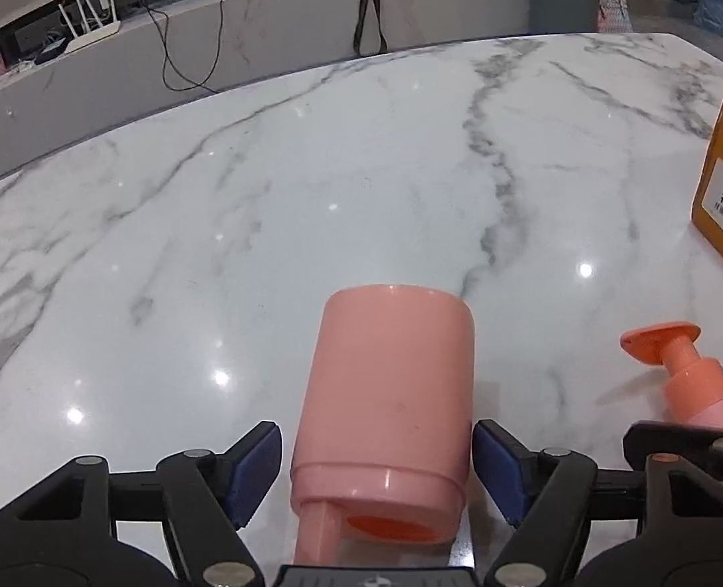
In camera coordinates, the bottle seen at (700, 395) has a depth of 143 mm.
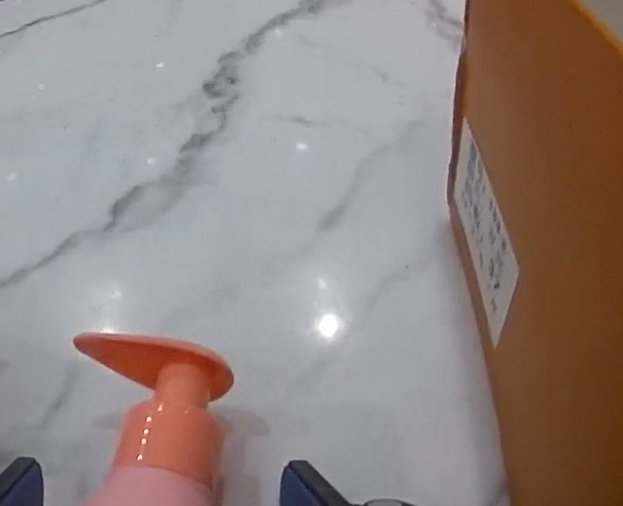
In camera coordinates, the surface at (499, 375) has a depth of 177 mm.
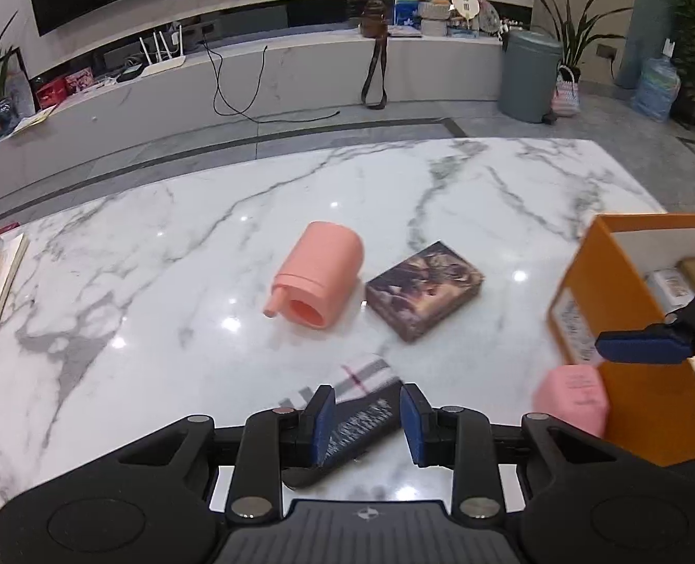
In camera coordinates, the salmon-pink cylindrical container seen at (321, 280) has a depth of 288 mm.
